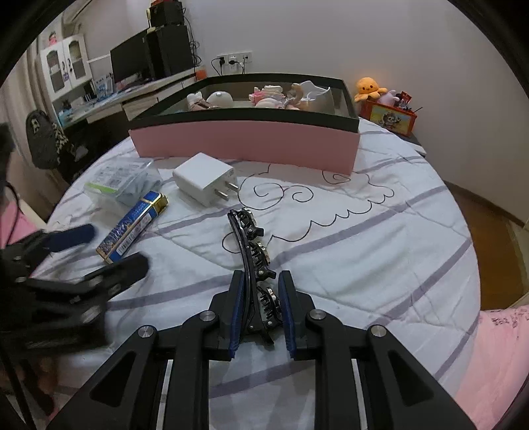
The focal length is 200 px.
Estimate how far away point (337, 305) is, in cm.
10.4
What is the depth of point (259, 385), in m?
0.079
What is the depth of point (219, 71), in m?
1.071
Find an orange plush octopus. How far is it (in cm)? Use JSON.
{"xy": [366, 87], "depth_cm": 80.5}
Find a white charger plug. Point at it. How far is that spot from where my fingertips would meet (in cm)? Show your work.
Where the fingertips would meet: pixel (262, 283), depth ≈ 12.9 cm
White charger plug: pixel (204, 178), depth ≈ 16.1 cm
Forward = object depth - fingertip depth = 16.1 - 12.9 = 3.2 cm
Right of the fingertips ≈ -4.7 cm
Down from the fingertips ≈ -7.6 cm
Distance = sqrt(forward^2 + right^2 + down^2) = sqrt(3.2^2 + (-4.7)^2 + (-7.6)^2) = 9.5 cm
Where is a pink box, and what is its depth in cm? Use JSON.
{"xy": [304, 145], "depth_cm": 17.3}
